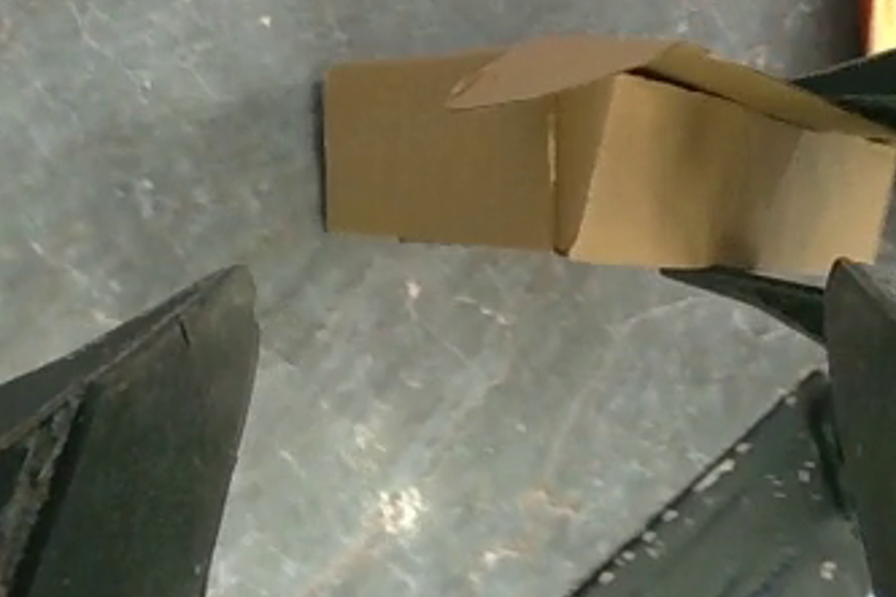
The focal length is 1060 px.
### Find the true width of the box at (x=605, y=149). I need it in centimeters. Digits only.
5.8

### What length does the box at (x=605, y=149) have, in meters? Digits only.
0.193

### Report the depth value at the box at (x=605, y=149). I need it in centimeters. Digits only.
25.7

